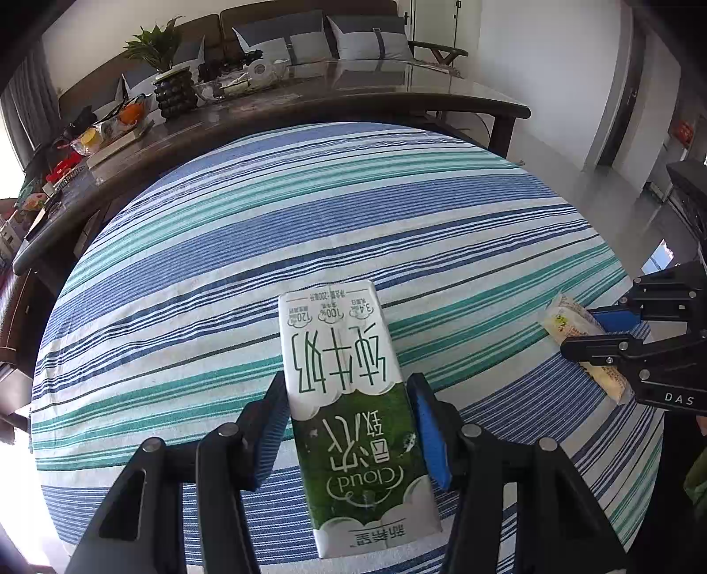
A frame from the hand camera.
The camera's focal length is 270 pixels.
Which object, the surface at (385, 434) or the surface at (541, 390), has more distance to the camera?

surface at (541, 390)

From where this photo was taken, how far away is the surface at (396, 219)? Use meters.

0.213

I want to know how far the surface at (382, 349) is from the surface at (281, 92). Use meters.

0.548

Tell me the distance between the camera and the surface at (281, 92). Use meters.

0.404

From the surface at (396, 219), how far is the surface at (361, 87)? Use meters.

0.399

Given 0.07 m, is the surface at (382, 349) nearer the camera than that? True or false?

False.

